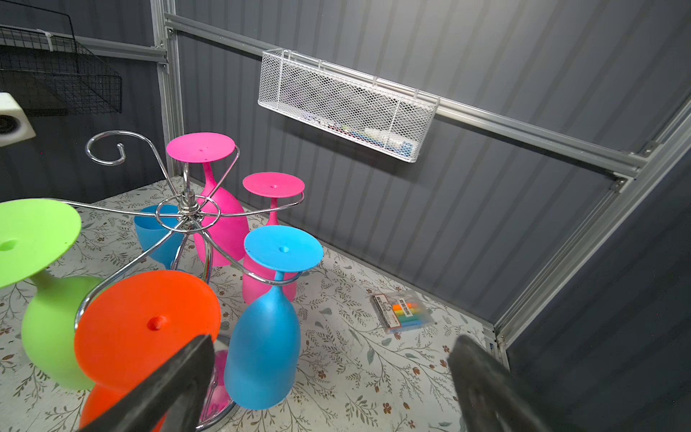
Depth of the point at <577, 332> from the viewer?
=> around 46.9 cm
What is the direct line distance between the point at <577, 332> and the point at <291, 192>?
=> around 60.4 cm
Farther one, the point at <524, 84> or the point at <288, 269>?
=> the point at <524, 84>
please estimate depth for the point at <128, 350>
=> around 13.8 cm
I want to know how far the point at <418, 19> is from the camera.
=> around 49.8 cm
